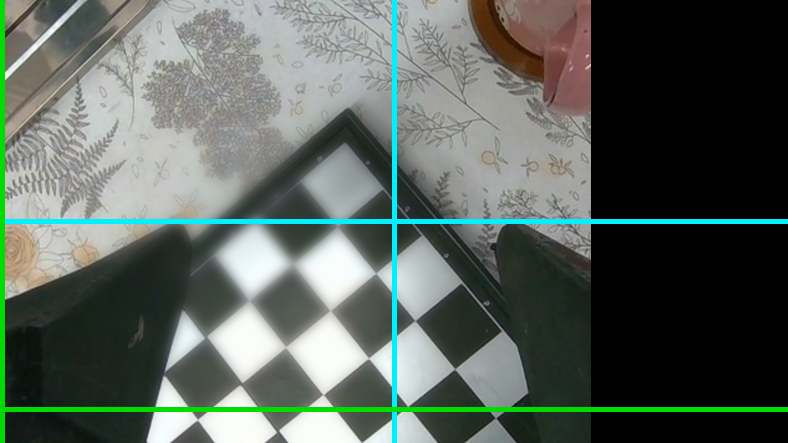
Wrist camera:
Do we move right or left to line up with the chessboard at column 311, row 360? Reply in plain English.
Left!
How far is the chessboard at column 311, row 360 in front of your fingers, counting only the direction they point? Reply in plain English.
That'd be 1.4 inches.
